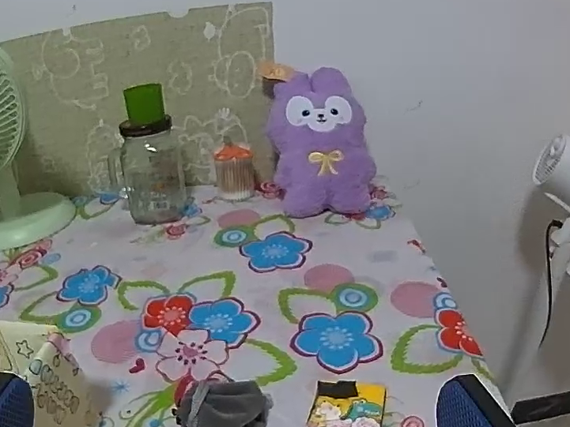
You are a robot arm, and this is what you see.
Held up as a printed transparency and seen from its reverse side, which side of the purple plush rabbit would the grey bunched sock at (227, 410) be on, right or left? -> right
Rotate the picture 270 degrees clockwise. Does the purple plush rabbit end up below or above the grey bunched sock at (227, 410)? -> above
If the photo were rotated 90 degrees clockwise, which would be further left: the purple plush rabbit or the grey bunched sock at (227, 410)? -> the grey bunched sock
